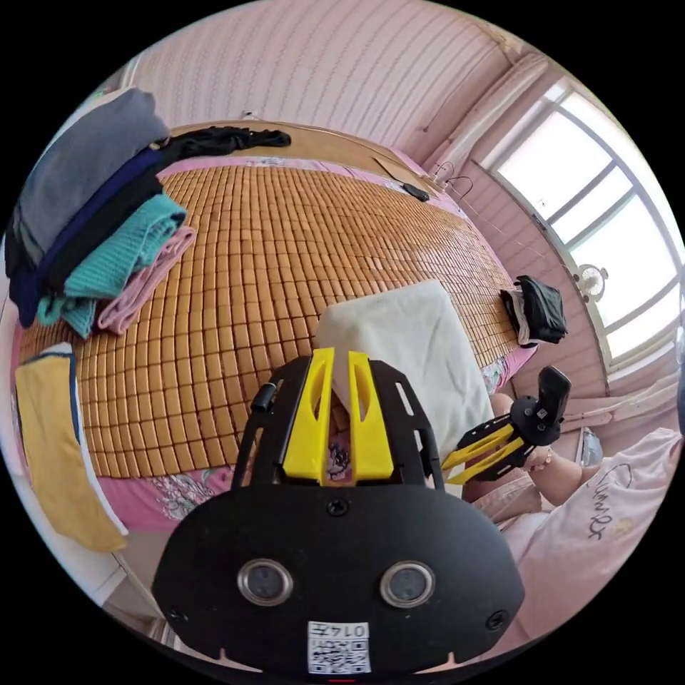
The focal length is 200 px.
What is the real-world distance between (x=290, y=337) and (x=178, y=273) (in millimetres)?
226

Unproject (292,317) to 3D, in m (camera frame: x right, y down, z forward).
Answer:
(-0.079, -0.050, 0.298)

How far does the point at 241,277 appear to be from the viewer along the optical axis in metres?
0.292

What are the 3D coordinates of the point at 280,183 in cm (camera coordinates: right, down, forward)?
(-17.8, -46.2, 43.0)

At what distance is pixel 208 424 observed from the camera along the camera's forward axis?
0.204 meters

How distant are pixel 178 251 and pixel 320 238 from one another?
0.918 ft

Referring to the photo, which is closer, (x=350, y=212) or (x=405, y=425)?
(x=405, y=425)

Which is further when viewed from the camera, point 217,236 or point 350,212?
point 350,212

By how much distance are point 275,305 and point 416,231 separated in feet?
1.779

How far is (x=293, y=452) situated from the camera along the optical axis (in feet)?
0.216

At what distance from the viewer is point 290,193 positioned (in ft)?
1.379

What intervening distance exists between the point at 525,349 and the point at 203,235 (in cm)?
107.4

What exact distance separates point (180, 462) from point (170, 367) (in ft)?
0.404

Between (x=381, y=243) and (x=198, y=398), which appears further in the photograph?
(x=381, y=243)

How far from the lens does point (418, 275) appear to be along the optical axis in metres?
0.469

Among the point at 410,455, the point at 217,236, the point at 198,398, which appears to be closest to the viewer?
the point at 410,455

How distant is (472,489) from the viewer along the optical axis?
0.309 m

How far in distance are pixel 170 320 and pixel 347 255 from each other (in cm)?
35.3

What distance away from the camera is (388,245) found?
474 mm

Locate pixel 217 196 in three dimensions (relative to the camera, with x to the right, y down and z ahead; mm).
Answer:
(-300, -360, 332)

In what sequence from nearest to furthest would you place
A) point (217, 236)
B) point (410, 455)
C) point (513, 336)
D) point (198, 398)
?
1. point (410, 455)
2. point (198, 398)
3. point (217, 236)
4. point (513, 336)

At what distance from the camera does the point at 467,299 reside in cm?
52.4

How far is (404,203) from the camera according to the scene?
2.096 feet
